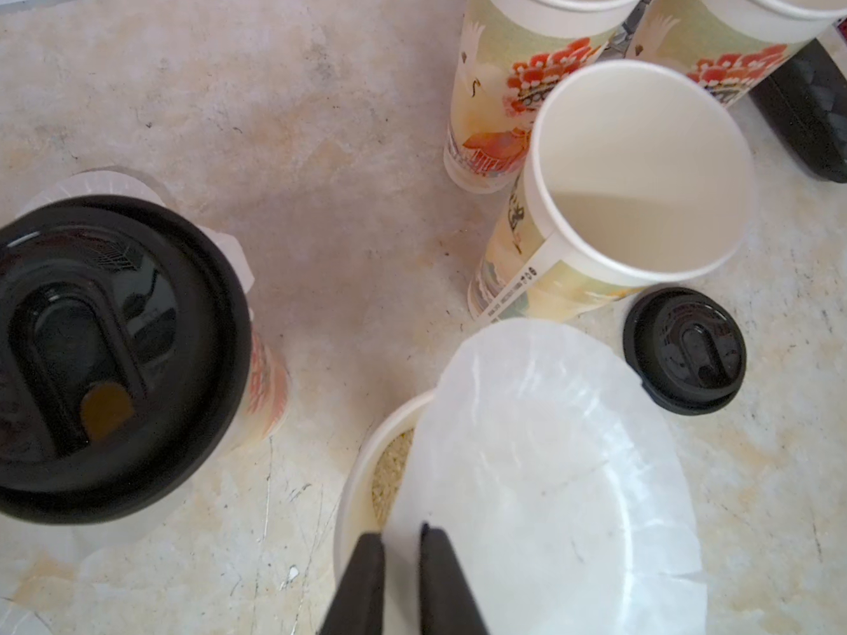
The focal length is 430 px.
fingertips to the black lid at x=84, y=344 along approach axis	0.036m
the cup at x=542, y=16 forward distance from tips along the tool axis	0.159m
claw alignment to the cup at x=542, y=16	right 0.063m; up 0.110m
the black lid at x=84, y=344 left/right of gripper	left
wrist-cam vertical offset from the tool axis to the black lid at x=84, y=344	up 0.029m
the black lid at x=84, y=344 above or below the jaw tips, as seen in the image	above
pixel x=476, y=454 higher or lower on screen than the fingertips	higher
